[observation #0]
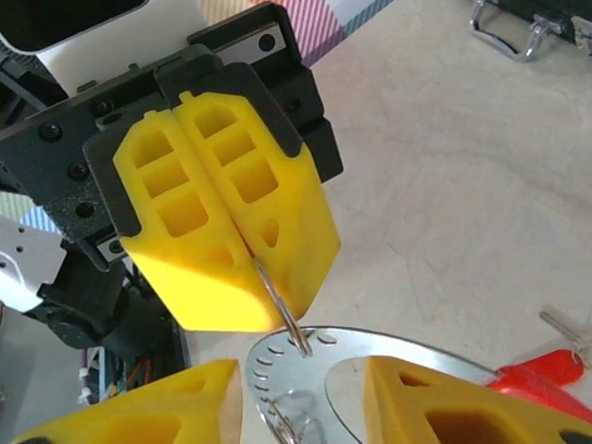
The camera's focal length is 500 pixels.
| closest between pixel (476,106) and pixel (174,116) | Pixel (174,116) |
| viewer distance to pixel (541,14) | 444mm |
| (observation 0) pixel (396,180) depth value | 481mm |
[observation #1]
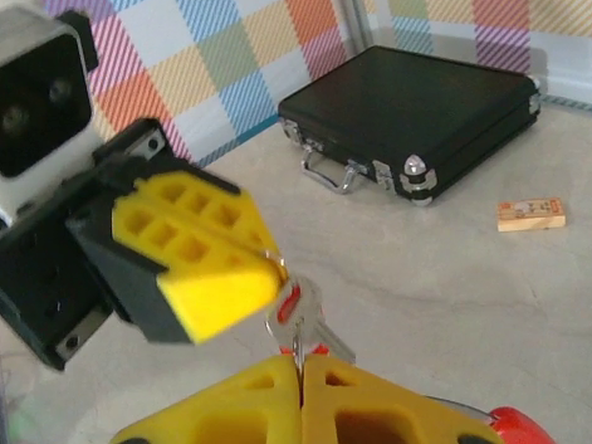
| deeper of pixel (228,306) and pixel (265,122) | Pixel (265,122) |
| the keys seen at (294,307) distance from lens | 170mm |
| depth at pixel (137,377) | 493mm |
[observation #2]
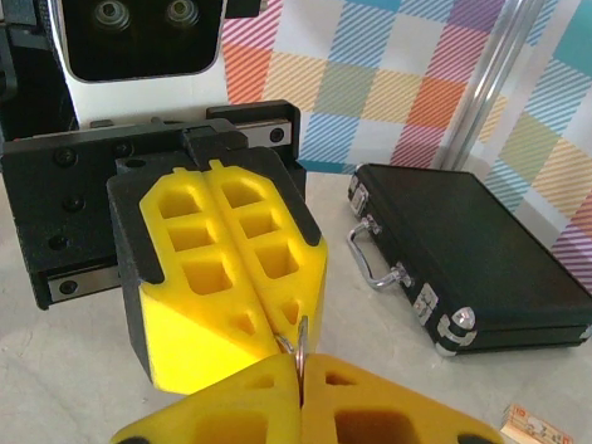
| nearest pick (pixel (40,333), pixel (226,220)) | Pixel (226,220) |
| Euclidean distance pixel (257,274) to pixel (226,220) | 18mm |
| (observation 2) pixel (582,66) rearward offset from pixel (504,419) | 206mm |
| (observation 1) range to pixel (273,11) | 808mm |
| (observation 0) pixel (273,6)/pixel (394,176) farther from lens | Pixel (394,176) |
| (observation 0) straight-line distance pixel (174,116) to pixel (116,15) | 32mm |
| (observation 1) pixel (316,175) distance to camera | 652mm |
